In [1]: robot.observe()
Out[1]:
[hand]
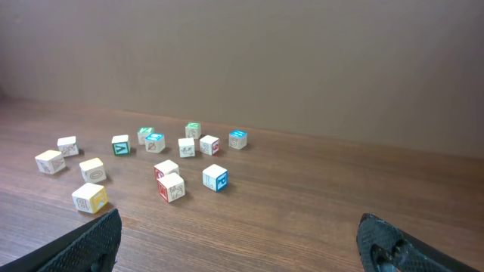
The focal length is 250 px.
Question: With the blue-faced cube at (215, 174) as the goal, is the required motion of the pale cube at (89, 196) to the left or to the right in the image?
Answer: right

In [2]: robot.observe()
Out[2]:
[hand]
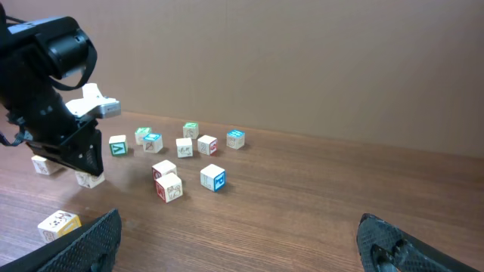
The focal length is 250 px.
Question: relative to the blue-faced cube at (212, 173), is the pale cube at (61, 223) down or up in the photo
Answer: down

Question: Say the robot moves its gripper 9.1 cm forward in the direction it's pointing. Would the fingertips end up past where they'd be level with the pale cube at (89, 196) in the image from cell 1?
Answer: nope

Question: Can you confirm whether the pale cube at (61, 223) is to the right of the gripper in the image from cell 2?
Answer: nope

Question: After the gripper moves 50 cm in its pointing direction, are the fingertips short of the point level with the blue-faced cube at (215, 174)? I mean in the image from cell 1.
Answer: nope

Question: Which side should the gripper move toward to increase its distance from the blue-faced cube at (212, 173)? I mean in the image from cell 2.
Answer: right

